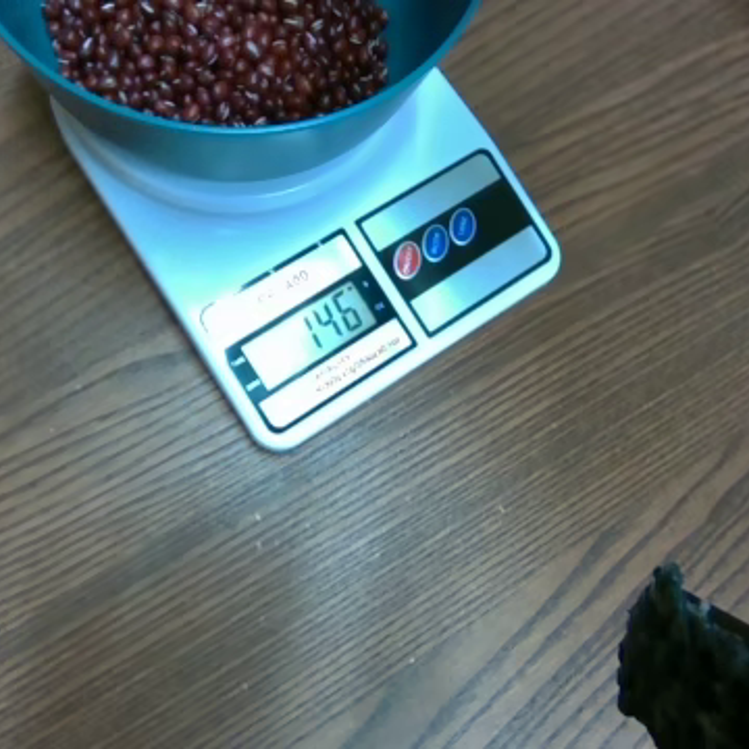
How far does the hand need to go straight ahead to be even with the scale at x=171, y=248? 18.5 centimeters.
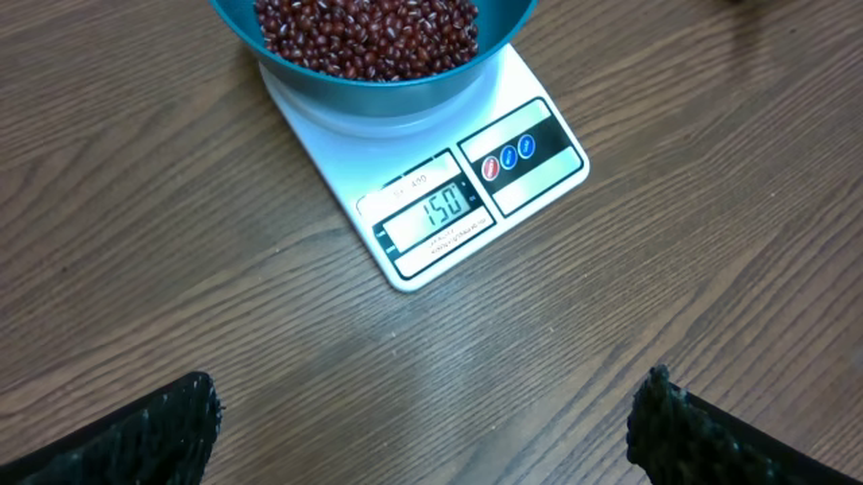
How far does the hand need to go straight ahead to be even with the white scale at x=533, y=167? 20.1 centimeters.
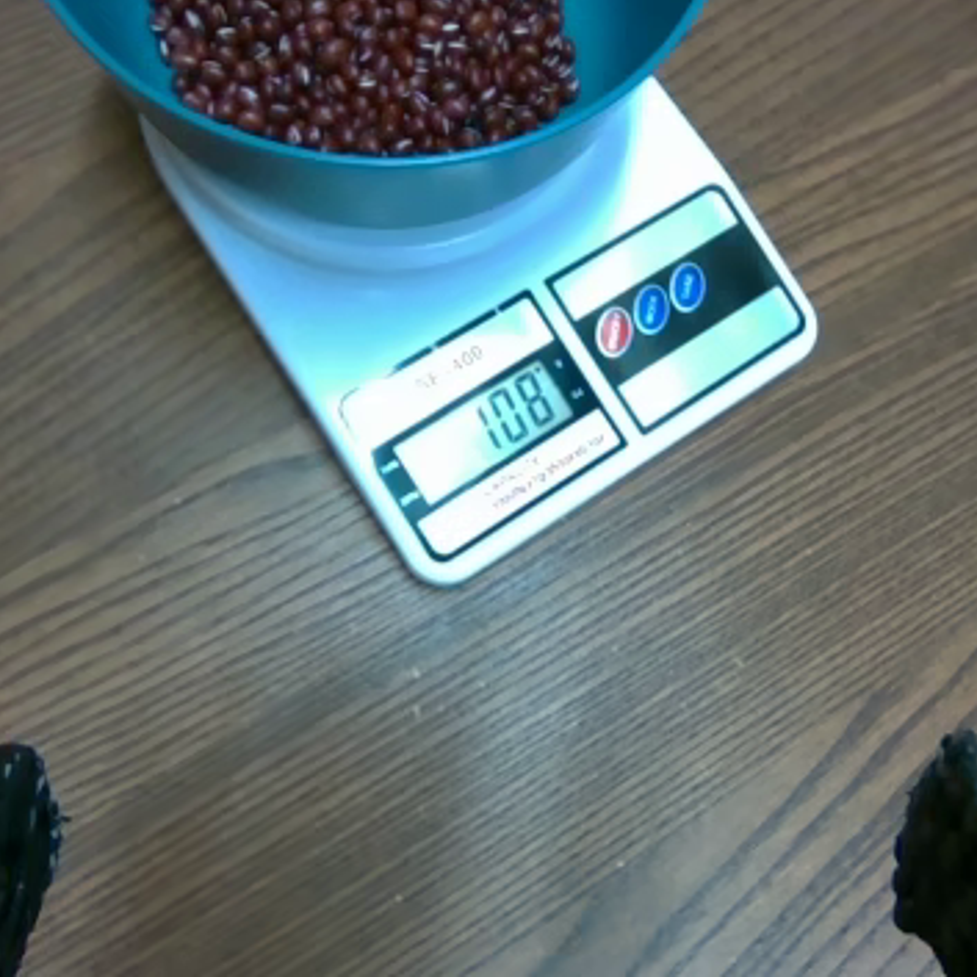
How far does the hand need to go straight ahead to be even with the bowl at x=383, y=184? 13.9 centimeters.
